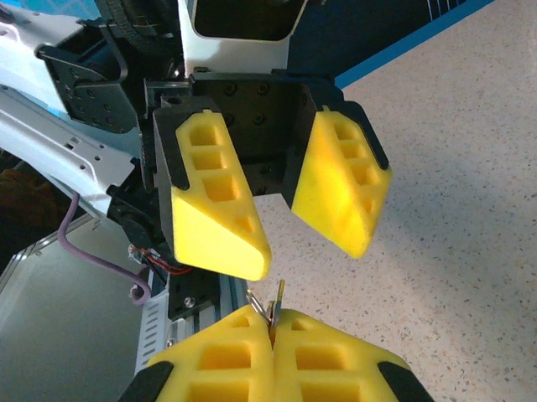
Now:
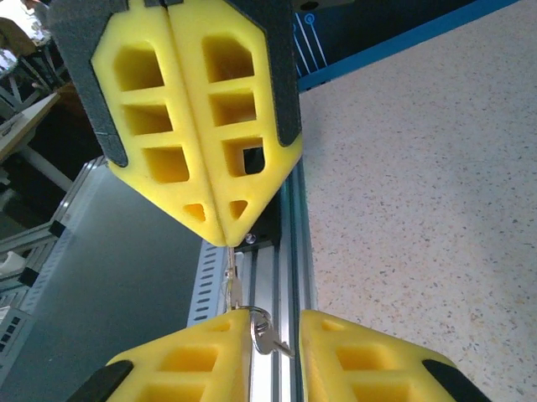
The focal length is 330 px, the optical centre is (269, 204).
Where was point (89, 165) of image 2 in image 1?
[18, 256]
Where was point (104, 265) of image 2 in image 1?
[33, 365]
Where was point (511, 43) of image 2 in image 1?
[394, 92]
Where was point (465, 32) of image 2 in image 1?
[358, 87]
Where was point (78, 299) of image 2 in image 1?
out of view
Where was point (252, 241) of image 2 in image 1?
[191, 305]
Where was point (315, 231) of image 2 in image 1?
[252, 283]
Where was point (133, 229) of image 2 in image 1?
[68, 316]
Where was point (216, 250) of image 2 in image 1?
[157, 322]
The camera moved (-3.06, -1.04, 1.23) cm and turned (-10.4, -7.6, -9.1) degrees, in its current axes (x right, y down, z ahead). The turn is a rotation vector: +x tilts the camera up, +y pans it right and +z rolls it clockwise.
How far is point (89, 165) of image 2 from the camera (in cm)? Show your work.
In image 1: (18, 256)
Lens distortion: small
With the camera's turn undone = (18, 256) rotated by (10.4, 7.6, 9.1) degrees = (81, 161)
Shift in x = 81 - 89 = -8 px, too small to triangulate
Depth ≈ 88.5 cm
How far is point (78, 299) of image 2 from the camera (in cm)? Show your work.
In image 1: out of view, so can't triangulate
Depth ≈ 51.2 cm
